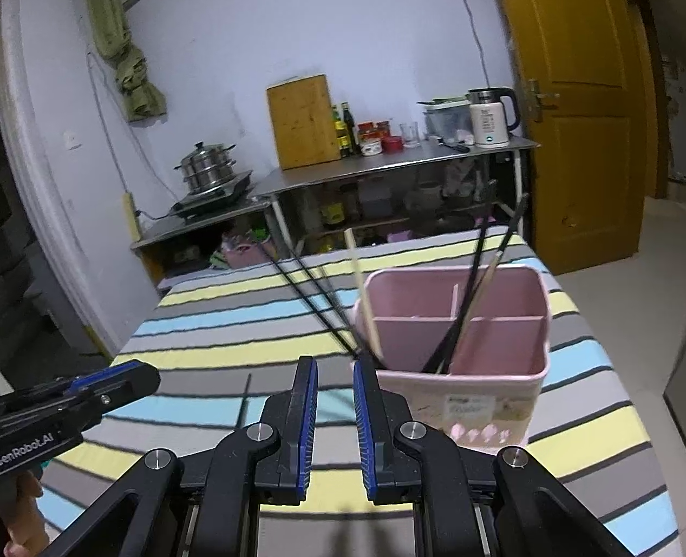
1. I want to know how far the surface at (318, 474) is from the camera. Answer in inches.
Depth: 10.7 inches.
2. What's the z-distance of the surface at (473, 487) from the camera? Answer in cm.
Depth: 6.4 centimetres.
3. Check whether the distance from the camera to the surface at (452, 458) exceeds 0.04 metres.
Yep
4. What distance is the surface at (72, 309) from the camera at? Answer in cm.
Its depth is about 150.0 centimetres.
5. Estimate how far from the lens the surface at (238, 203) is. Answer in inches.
Looks like 52.1 inches.
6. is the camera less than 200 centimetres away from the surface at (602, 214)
Yep
